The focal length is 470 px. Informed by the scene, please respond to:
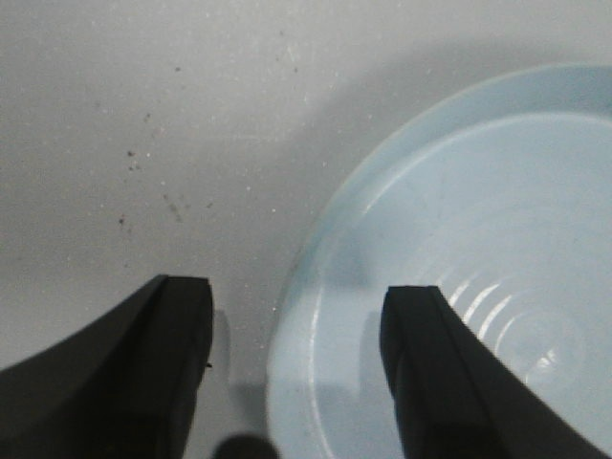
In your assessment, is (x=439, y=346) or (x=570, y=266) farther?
(x=570, y=266)

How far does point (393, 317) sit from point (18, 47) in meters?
0.129

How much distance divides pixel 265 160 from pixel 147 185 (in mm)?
36

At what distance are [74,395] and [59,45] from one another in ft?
0.358

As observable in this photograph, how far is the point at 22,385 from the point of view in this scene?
69 millimetres

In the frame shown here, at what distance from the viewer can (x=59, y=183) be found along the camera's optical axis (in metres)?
0.140

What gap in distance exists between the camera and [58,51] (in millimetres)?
137

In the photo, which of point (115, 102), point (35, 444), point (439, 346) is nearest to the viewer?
point (35, 444)

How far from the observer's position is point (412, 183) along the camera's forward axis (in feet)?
0.476

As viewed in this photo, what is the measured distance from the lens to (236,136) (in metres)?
0.143

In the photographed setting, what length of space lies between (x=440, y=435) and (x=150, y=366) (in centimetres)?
4.9

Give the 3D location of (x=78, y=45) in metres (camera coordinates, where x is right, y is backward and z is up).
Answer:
(-0.066, -0.138, 0.047)

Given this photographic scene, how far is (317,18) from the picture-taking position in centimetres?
14.2

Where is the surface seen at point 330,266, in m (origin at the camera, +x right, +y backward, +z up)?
(0.007, -0.145, -0.018)

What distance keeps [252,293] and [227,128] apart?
0.051 metres

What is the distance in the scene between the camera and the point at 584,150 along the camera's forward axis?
0.149 meters

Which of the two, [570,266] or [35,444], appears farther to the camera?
[570,266]

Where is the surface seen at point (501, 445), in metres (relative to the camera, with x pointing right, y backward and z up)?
(0.027, -0.066, -0.033)

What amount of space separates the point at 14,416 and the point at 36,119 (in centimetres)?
10.1

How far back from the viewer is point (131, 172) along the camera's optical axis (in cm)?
14.1

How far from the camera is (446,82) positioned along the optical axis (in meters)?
0.147

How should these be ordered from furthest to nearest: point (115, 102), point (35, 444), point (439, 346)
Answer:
point (115, 102), point (439, 346), point (35, 444)
